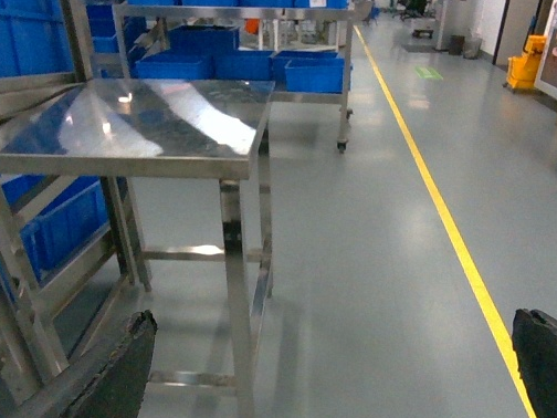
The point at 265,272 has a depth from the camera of 5 feet.
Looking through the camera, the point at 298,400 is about 4 feet away.
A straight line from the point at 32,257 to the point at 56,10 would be 2 feet long.
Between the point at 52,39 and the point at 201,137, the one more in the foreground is the point at 201,137.
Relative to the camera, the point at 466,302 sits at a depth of 5 feet.
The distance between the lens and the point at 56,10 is 4 feet.
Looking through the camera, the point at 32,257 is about 4 feet away.
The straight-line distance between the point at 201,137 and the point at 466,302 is 4 feet.
